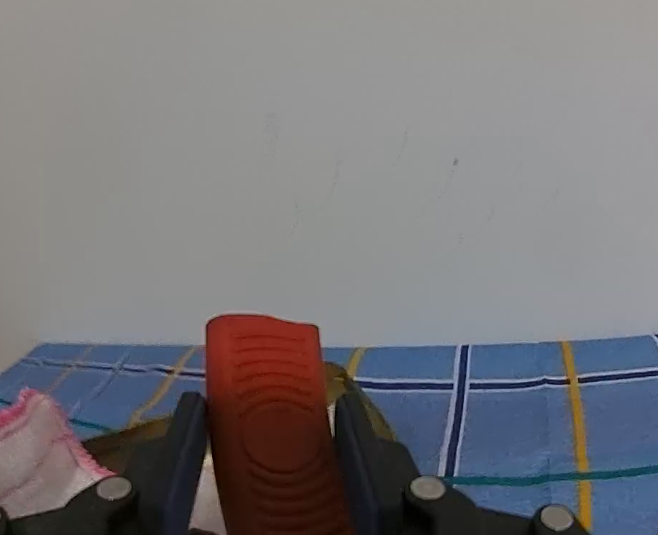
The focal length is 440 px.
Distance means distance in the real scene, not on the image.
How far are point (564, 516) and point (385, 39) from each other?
277mm

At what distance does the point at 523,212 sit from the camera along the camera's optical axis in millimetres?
292

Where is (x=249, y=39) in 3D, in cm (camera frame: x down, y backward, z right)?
(-16.2, -28.0, -5.1)

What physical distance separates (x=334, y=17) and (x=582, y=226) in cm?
22.4

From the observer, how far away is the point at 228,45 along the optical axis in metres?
0.284

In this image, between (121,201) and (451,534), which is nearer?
(451,534)

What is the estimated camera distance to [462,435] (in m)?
0.267

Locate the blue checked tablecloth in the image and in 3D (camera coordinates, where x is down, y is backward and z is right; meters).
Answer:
[605,421], at (0.097, -0.240, 0.188)

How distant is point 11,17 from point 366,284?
1.399 ft

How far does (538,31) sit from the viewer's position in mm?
236

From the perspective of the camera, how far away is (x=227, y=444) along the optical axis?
10.7 cm

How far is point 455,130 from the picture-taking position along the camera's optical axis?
28.0cm

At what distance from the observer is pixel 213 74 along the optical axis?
296 mm

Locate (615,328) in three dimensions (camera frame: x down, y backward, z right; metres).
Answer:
(0.045, -0.309, 0.240)

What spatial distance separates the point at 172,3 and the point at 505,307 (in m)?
0.344

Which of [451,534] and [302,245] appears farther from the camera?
[302,245]

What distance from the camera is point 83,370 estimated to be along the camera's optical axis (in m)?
0.420

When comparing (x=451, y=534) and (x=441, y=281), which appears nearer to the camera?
(x=451, y=534)
